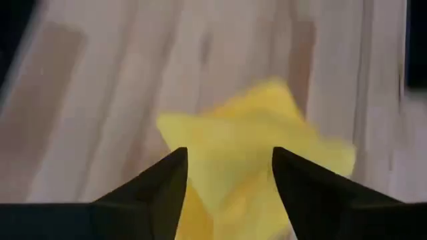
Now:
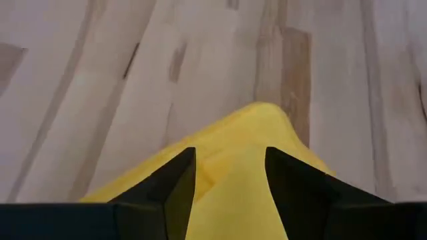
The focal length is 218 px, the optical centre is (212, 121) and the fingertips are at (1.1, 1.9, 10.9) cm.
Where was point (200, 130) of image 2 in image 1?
[224, 104]
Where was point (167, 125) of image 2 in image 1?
[199, 98]
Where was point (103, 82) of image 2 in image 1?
[148, 63]
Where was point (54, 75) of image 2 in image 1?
[111, 56]
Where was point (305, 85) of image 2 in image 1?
[308, 64]
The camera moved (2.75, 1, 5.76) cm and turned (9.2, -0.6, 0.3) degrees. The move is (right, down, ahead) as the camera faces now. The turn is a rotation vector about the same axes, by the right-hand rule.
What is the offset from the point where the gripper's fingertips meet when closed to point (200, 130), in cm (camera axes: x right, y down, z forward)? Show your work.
In image 1: (224, 104)
Lens distortion: small
Without the rotation = (224, 104) rotated by (-9.2, 0.6, -0.3) degrees = (226, 139)
Parallax in x = 226 - 200 = 26 px
Pixels from centre = 226 - 212 = 14 px
Depth = (focal length * move right - pixels from centre * move ahead) / parallax = (218 * 2.75 - 14 * 5.76) / 26 = (599.5 - 80.64) / 26 = 518.86 / 26 = 20.0 cm
Right of the camera = (x - centre x) * depth / focal length = (200 - 212) * 20.0 / 218 = -1.1 cm
Down from the camera = (y - centre y) * depth / focal length = (130 - 121) * 20.0 / 218 = 0.8 cm
Offset = (right, down, depth) - fingertips = (-1.1, 0.8, 20.0) - (1.1, 1.9, 10.9) = (-2.2, -1.1, 9.1) cm
Would the fingertips close on that exact spot? no
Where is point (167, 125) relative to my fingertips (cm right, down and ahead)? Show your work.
In image 1: (199, 98)
Lens distortion: small
Without the rotation = (199, 98) rotated by (-9.2, 0.6, -0.3) degrees = (201, 133)
Parallax in x = 201 - 167 = 34 px
Pixels from centre = 201 - 212 = -11 px
Depth = (focal length * move right - pixels from centre * move ahead) / parallax = (218 * 2.75 - (-11) * 5.76) / 34 = (599.5 - (-63.36)) / 34 = 662.86 / 34 = 19.5 cm
Right of the camera = (x - centre x) * depth / focal length = (167 - 212) * 19.5 / 218 = -4.0 cm
Down from the camera = (y - centre y) * depth / focal length = (125 - 121) * 19.5 / 218 = 0.4 cm
Offset = (right, down, depth) - fingertips = (-4.0, 0.4, 19.5) - (1.1, 1.9, 10.9) = (-5.1, -1.5, 8.6) cm
Would the fingertips close on that exact spot? no
